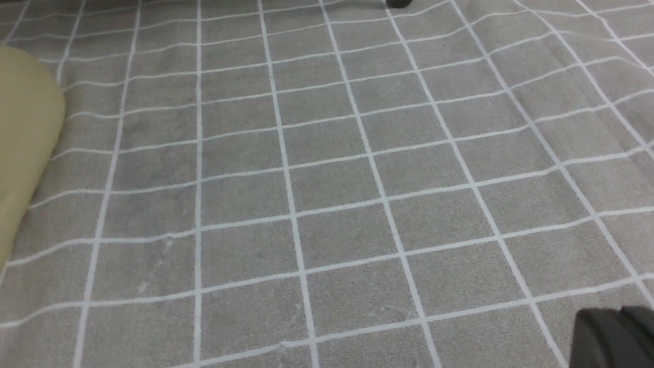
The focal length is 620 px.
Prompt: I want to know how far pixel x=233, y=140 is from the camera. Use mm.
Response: 380

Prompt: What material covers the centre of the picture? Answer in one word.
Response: Cloth

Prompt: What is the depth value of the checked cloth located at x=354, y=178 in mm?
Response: 343

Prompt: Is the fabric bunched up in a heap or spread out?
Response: Spread out

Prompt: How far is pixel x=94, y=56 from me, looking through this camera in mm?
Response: 471

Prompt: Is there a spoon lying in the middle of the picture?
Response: No, there isn't.

